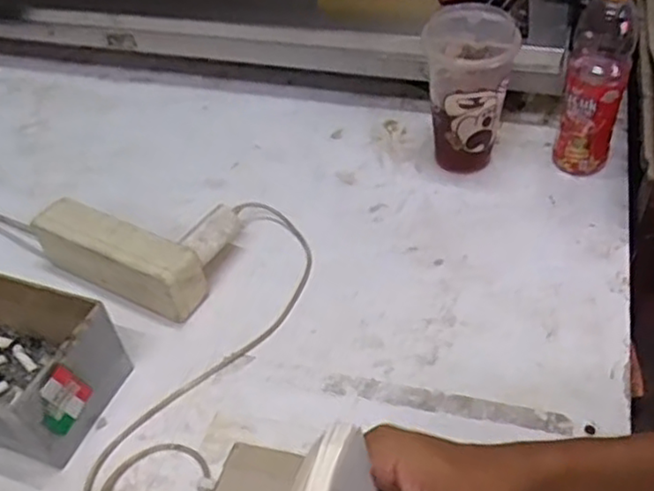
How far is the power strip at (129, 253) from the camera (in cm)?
60.4
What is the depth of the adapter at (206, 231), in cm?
60.2
